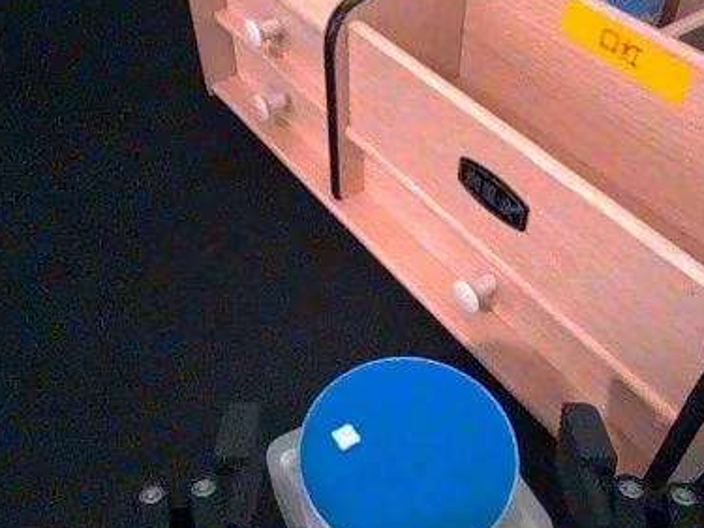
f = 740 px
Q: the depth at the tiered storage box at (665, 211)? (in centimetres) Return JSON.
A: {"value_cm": 24}
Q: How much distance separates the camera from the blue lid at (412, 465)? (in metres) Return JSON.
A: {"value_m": 0.17}
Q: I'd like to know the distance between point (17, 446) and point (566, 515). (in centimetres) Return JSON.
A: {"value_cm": 18}
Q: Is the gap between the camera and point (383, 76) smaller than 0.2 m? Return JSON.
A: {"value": false}
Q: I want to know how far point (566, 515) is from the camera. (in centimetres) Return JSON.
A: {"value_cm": 24}
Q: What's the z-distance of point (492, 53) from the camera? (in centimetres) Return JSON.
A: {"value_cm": 28}
